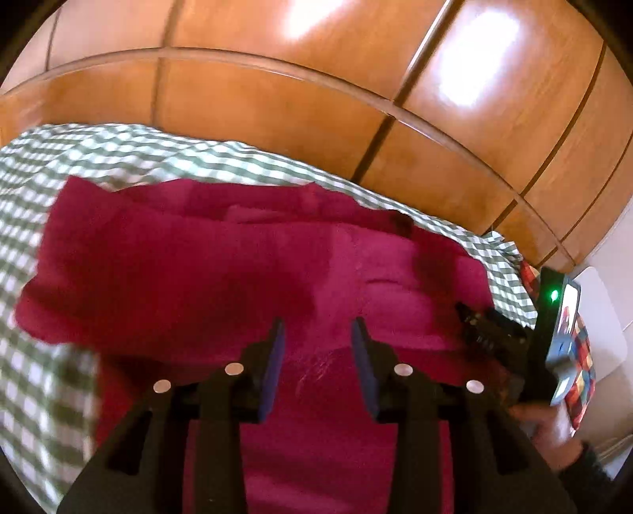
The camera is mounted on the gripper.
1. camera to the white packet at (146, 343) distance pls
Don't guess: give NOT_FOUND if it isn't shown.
NOT_FOUND
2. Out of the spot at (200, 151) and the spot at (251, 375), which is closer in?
The spot at (251, 375).
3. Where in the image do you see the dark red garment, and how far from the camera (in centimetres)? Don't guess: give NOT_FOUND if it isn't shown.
(245, 269), 17.7 centimeters
